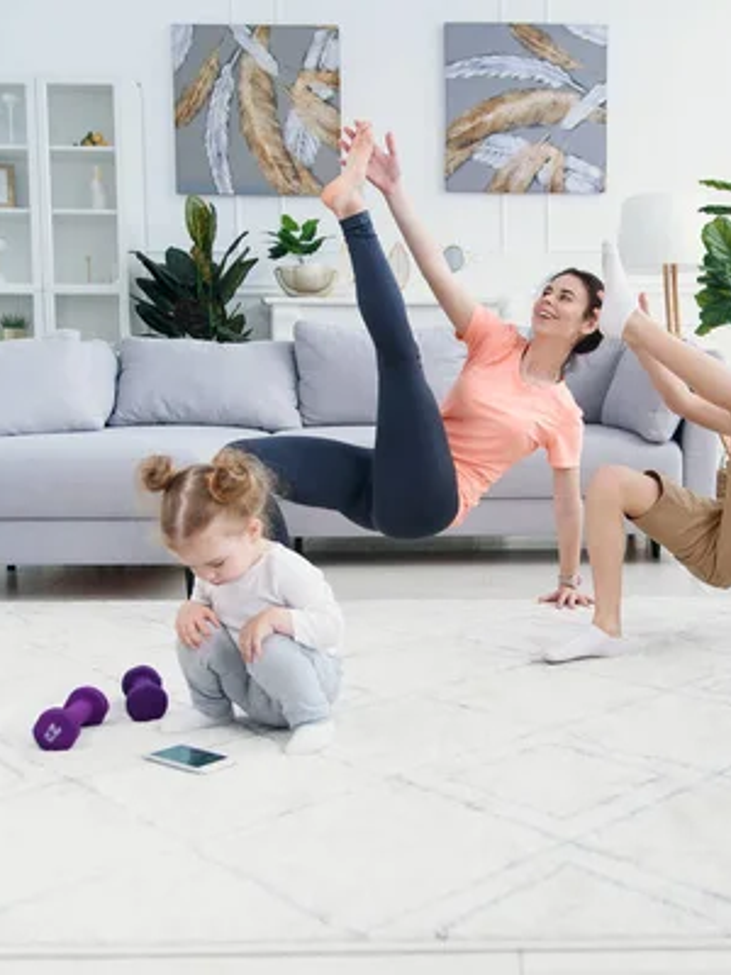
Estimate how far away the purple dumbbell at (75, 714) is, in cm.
186.5
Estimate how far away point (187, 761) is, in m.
1.807
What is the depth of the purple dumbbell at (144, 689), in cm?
204.7
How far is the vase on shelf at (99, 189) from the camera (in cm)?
582.0
